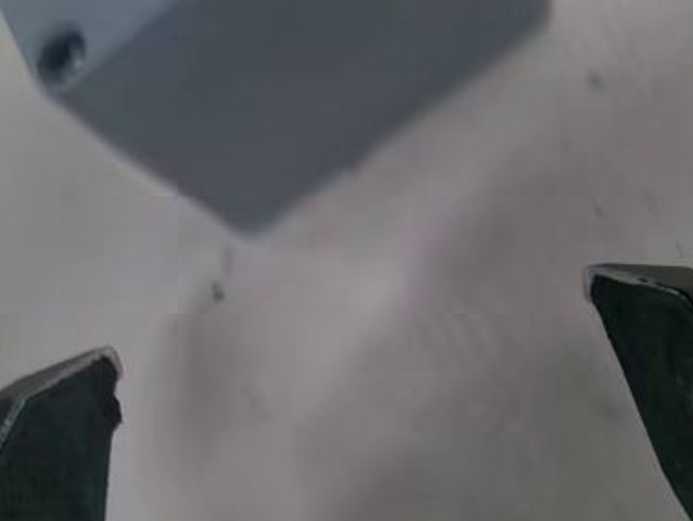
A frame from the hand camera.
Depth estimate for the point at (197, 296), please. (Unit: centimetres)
12.5 centimetres
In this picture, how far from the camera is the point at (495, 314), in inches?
4.4 inches
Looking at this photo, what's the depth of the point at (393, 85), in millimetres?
112 millimetres
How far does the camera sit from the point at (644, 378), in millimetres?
92 millimetres
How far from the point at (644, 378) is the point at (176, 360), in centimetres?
7.3 centimetres
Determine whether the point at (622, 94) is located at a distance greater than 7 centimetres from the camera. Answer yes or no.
Yes
